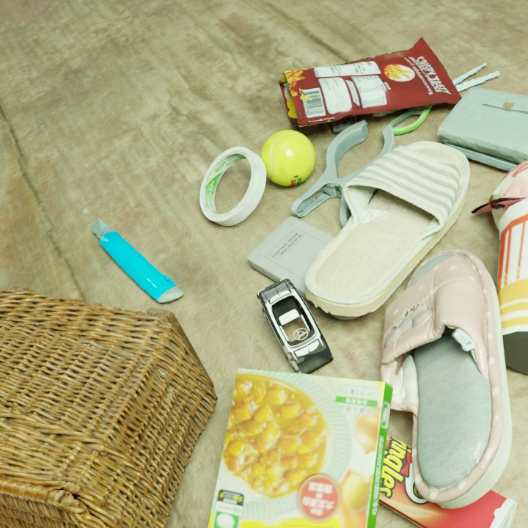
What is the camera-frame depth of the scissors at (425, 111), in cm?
85.0
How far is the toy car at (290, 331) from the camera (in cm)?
63.6
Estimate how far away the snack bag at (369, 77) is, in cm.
83.8
